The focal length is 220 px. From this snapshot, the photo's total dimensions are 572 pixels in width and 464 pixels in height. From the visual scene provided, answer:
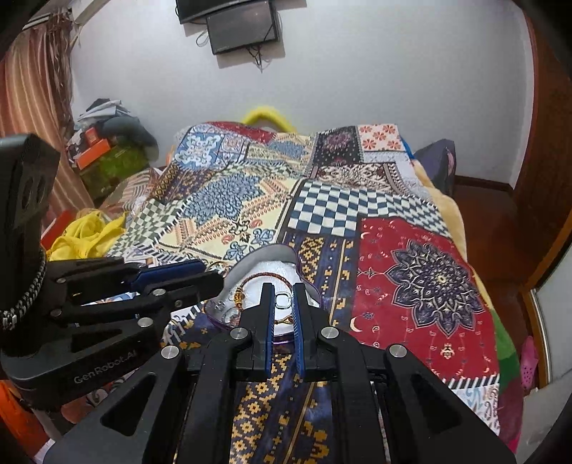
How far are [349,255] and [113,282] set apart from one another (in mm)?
216

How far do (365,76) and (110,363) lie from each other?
4.729 feet

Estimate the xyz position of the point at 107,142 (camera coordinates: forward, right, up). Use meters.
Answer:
(1.082, -1.185, 0.654)

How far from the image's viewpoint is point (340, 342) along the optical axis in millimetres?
74

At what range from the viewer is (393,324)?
158 millimetres

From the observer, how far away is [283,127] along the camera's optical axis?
1252 mm

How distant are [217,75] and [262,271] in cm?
141.1

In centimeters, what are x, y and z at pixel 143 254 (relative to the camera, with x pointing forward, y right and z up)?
(26.7, -18.9, -2.5)

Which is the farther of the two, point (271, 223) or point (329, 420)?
point (271, 223)

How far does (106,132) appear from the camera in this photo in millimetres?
1076

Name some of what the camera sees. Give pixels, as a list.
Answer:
- wall-mounted screen (243,29)

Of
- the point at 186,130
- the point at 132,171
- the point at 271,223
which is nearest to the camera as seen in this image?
the point at 271,223

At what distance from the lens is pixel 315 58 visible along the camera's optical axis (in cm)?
94.1

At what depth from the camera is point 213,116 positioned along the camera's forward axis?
4.231 feet

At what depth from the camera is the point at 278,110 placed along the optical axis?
1.210m

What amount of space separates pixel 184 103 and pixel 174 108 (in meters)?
0.095

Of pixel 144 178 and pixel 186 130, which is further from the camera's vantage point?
pixel 144 178

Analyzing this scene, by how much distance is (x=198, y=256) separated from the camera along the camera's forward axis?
261 mm
